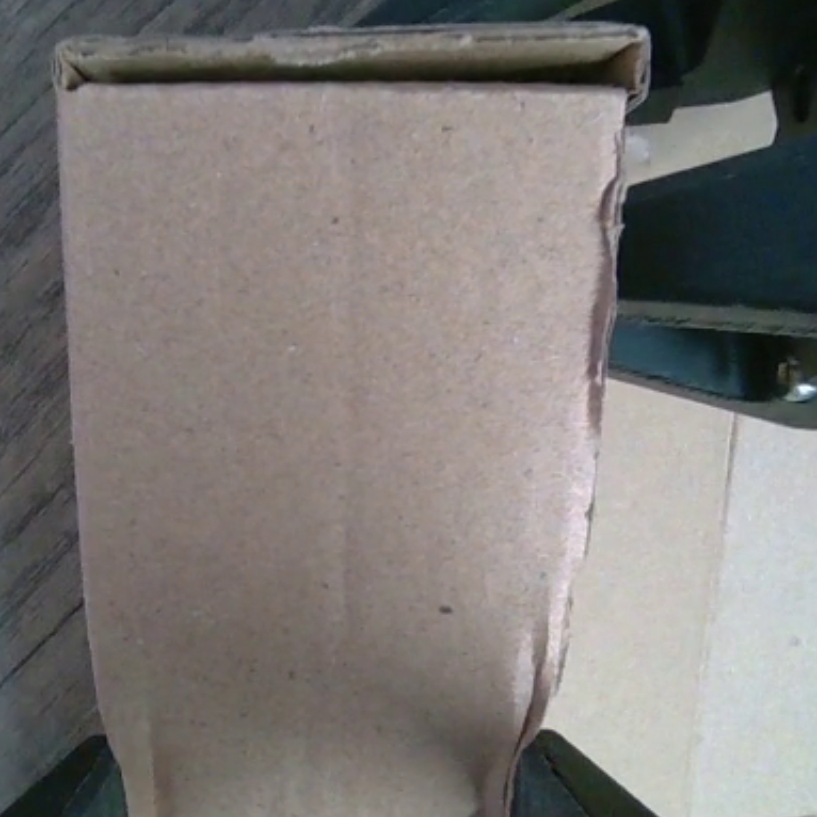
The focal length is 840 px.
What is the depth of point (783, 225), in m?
0.081
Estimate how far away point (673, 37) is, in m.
0.124
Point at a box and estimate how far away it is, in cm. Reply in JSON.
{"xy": [340, 239], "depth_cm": 7.4}
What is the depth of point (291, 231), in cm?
7.3
